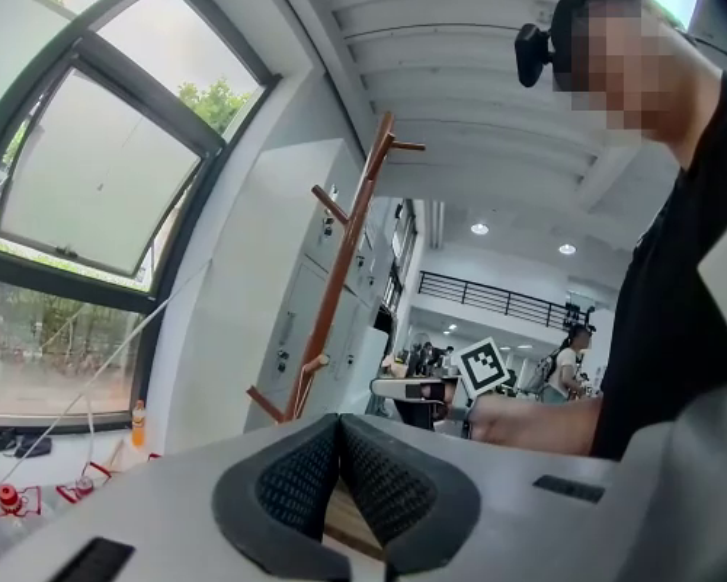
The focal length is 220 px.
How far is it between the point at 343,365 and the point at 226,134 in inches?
59.29

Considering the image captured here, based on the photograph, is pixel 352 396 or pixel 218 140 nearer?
pixel 218 140

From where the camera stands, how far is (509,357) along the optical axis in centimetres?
643.0

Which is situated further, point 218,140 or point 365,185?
point 218,140

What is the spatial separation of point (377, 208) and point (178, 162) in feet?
6.880

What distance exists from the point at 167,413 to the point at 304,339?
72.3cm

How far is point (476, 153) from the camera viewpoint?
1770mm

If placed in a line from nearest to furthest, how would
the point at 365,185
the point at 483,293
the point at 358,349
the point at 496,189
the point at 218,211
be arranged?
the point at 365,185 < the point at 218,211 < the point at 358,349 < the point at 496,189 < the point at 483,293

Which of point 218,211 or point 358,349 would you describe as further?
point 358,349

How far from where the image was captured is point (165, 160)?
29.90 inches

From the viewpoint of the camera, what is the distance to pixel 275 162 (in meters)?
0.810

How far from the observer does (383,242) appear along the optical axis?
4.589ft

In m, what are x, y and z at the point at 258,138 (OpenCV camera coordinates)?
(-0.504, -0.778, 0.918)

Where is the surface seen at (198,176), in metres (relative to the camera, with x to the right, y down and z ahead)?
(-0.801, -0.594, 0.862)

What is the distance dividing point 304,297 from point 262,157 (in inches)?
27.31

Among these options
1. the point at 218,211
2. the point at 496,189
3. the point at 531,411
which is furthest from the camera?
the point at 496,189

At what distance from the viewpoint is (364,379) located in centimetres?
161.8

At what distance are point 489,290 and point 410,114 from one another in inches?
222.49

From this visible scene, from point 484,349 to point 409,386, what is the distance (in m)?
0.124

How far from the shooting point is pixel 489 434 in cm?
27.0

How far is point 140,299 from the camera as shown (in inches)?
27.53

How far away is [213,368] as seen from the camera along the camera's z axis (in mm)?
619

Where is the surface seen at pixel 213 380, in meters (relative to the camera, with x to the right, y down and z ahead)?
(-0.510, 0.302, 0.607)
